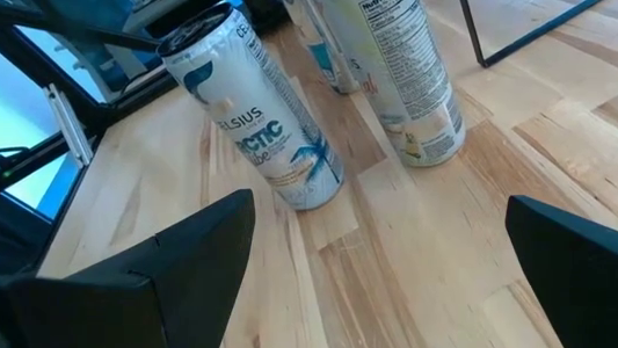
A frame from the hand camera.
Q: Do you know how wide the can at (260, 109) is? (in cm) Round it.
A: 5
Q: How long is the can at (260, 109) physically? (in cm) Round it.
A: 16
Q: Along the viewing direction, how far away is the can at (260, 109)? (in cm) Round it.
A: 24
